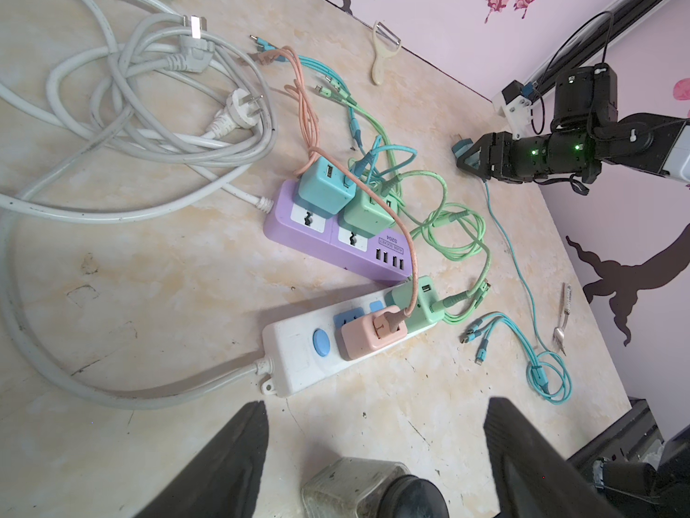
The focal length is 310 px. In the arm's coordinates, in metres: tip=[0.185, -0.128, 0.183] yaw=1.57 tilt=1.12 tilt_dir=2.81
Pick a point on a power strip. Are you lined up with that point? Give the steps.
Power strip: pixel (295, 357)
Spot straight below the gripper: (232, 437)
Offset right in the image ~ 0.028 m
Offset up in the image ~ 0.049 m
Image right, in the arm's axes = (cos(yaw), sin(yaw)) = (cos(1.57), sin(1.57)) = (0.001, 1.000)
Image up, in the arm's axes = (-sin(yaw), cos(yaw)) = (-1.000, 0.001)
Move = offset right * image right + offset up * image up = 0.028 * (0.001, 1.000) + 0.049 * (-1.000, 0.001) = (-0.049, 0.028) m
New position = tip + move = (0.185, -0.128) + (-0.049, 0.028) = (0.136, -0.100) m
Distance to move = sqrt((-0.049)**2 + 0.028**2) = 0.056 m
Lined up (within 0.02 m)? 0.056 >= 0.02, so no
